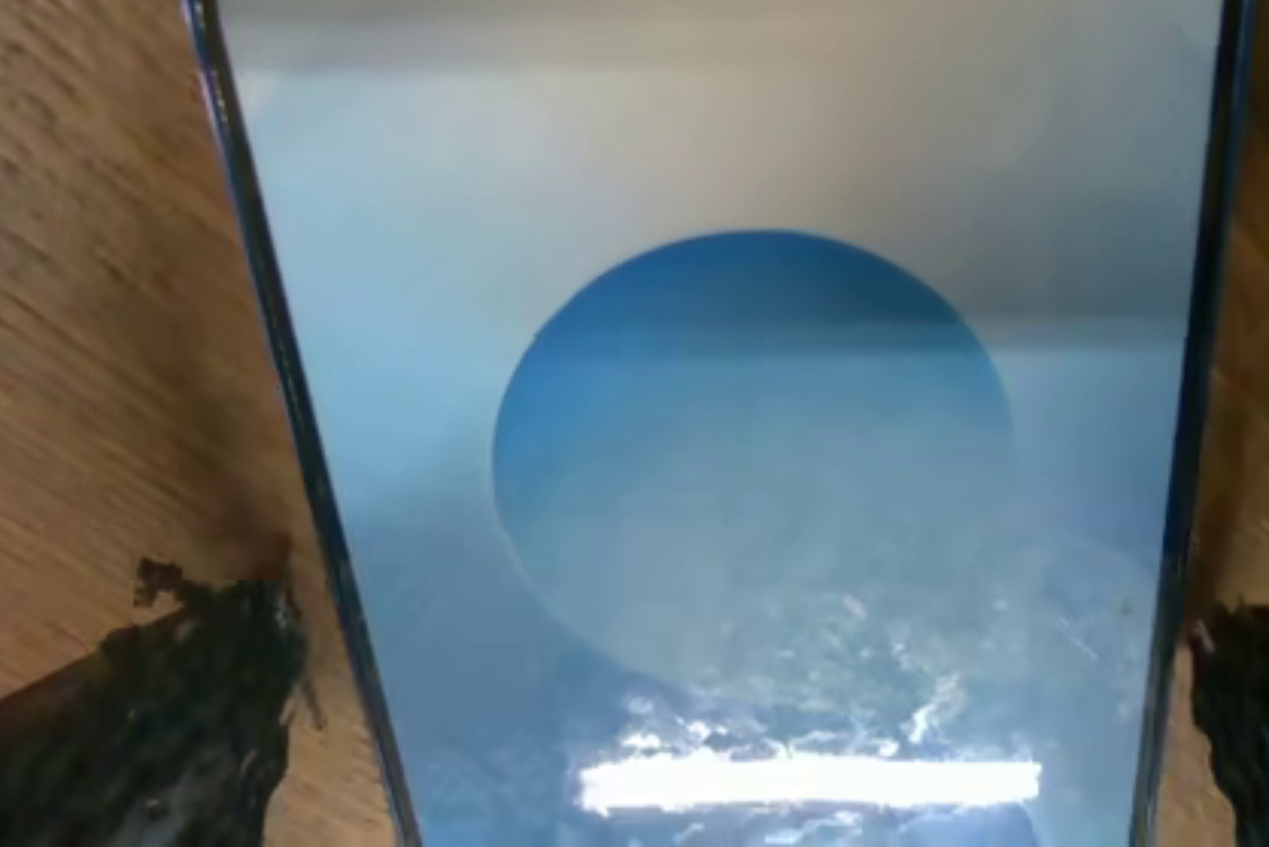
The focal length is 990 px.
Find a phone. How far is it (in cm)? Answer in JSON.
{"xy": [727, 129], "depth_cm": 7.8}
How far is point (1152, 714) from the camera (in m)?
0.102
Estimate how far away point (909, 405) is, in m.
0.087
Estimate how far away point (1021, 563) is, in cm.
9.3
